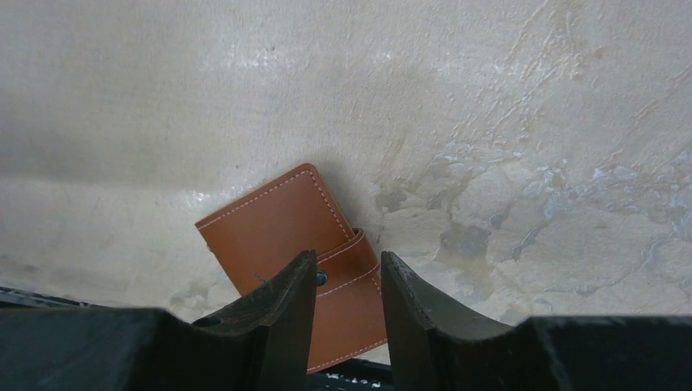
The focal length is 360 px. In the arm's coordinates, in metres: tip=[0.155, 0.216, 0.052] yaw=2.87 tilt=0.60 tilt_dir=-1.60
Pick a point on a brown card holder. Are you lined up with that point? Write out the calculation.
Brown card holder: at (284, 220)
Where the gripper would land if it went straight down: (357, 240)
Gap right in the picture ≈ -0.036 m
Gap up in the picture ≈ 0.009 m
Picture right, in the arm's axes = (cos(yaw), sin(yaw)) = (cos(2.87), sin(2.87)) = (-0.963, 0.268)
Picture up, in the arm's axes = (-sin(yaw), cos(yaw)) = (-0.268, -0.963)
Move = gap right × picture right + gap up × picture up = -0.036 × (-0.963, 0.268) + 0.009 × (-0.268, -0.963) = (0.032, -0.018) m
Target = tip + move = (0.155, 0.216) + (0.032, -0.018) = (0.187, 0.198) m
Length of the move = √(0.032² + (-0.018)²) = 0.037 m
Lined up (within 0.02 m)? 0.037 ≥ 0.02, so no
